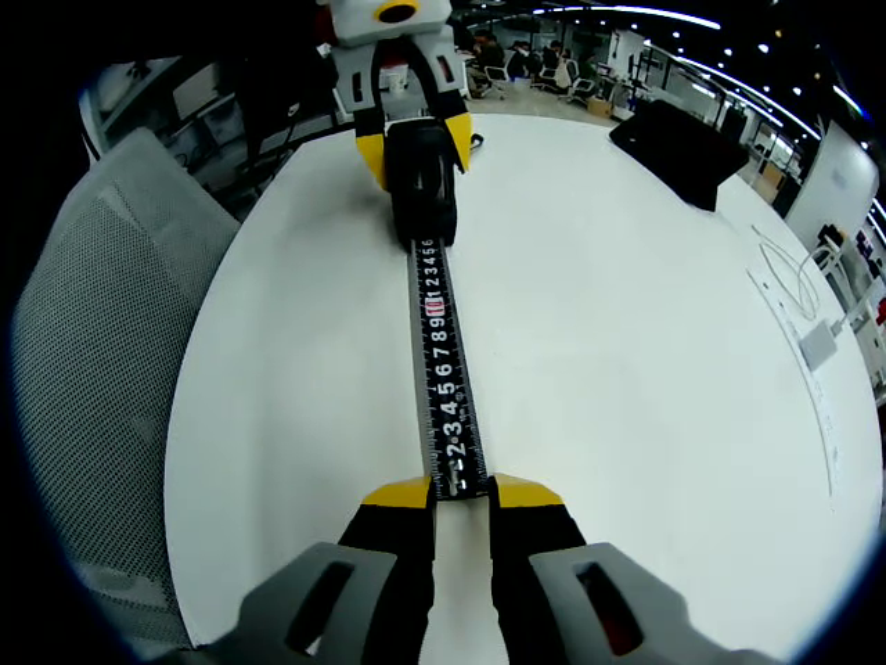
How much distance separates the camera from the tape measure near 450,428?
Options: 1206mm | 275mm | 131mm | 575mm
131mm
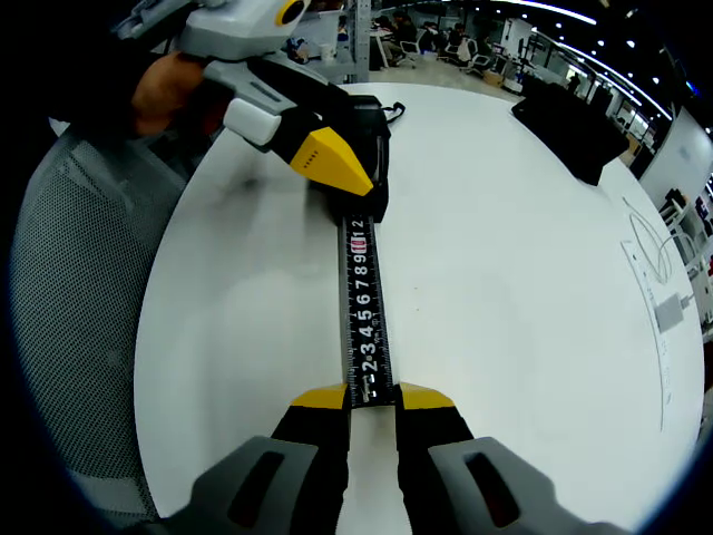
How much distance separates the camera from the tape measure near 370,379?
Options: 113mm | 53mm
113mm
